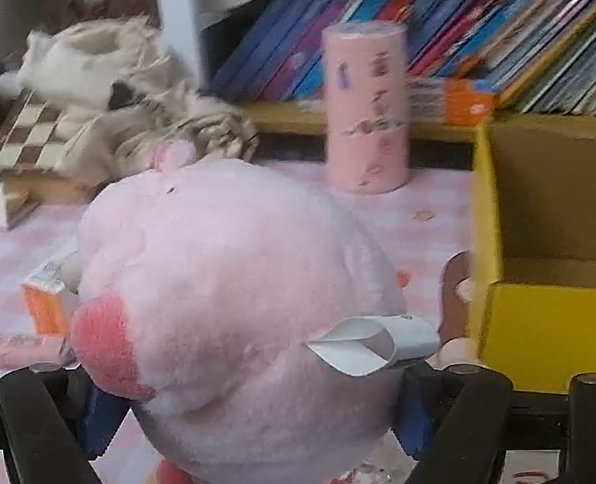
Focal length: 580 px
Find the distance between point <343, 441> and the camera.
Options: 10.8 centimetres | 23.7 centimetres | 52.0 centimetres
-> 10.8 centimetres
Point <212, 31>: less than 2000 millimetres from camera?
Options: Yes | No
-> Yes
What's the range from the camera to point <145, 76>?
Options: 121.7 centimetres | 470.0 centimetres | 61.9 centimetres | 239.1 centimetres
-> 61.9 centimetres
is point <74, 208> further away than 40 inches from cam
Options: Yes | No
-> No
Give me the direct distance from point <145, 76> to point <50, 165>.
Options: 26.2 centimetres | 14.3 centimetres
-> 14.3 centimetres
